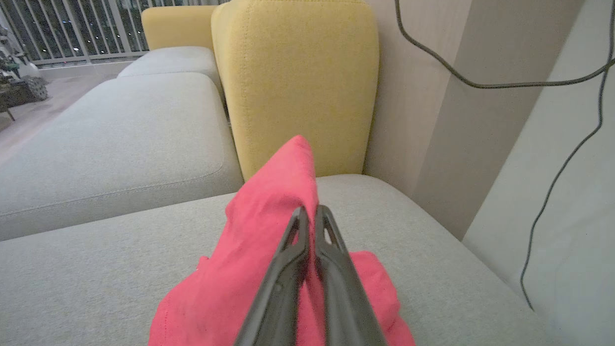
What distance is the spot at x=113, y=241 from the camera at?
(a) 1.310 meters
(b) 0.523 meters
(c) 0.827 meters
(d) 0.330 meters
(d)
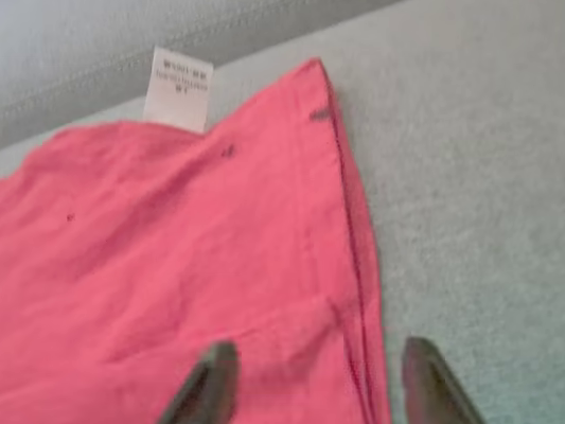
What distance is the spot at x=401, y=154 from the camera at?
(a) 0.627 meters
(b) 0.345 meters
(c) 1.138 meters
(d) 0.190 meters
(d)
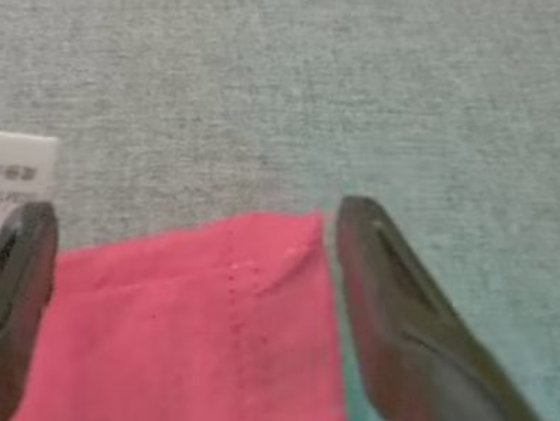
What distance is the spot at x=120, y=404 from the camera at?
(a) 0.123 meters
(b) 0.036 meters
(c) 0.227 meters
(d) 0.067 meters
(a)
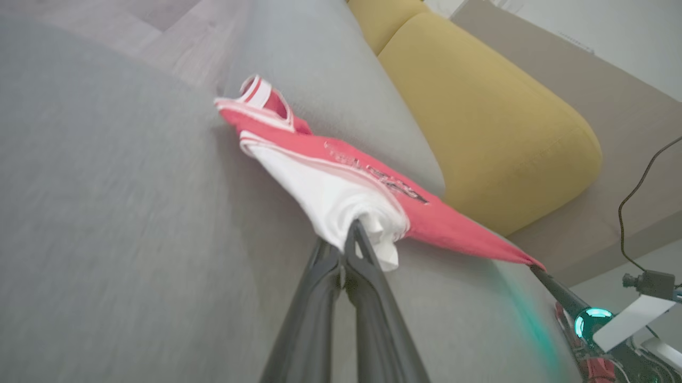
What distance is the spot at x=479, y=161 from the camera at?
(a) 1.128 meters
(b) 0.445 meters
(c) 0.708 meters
(c)
